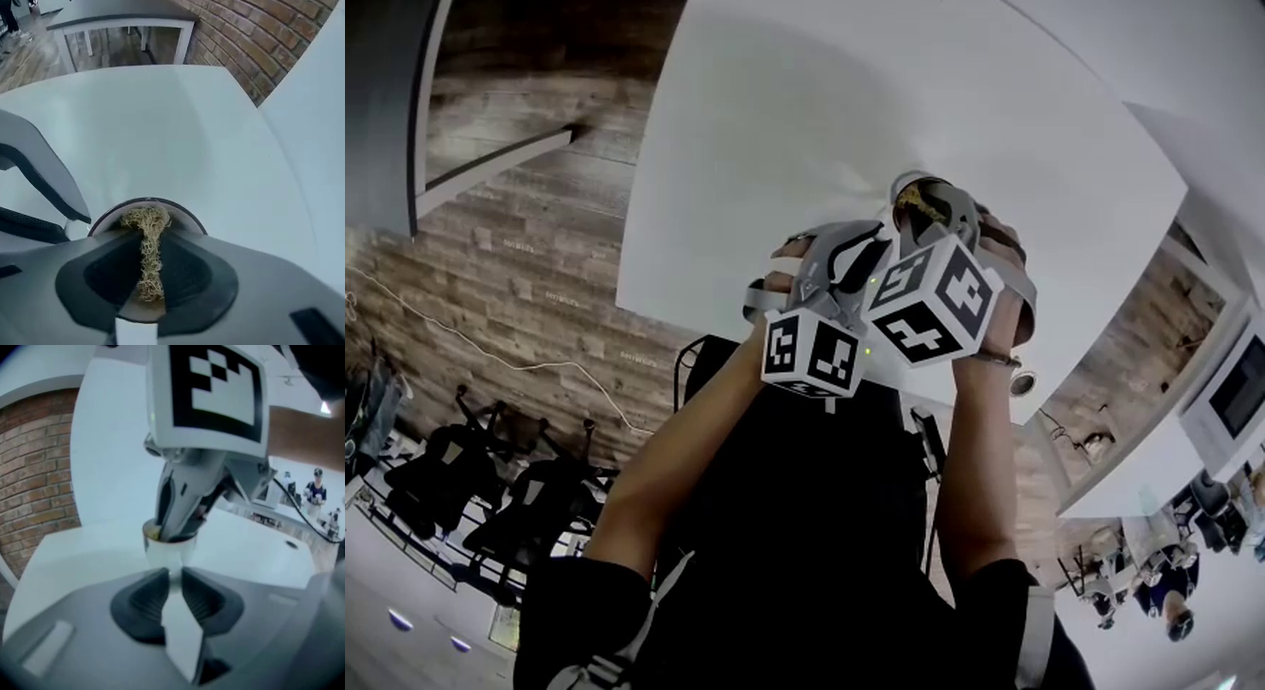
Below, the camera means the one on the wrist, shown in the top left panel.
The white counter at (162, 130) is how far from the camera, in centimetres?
~21.8 centimetres
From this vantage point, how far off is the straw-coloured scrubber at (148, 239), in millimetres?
~102 millimetres
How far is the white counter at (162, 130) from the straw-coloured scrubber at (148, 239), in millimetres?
~164 millimetres
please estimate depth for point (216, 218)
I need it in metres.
~0.196 metres
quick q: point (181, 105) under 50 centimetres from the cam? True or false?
true
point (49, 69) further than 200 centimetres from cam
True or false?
false
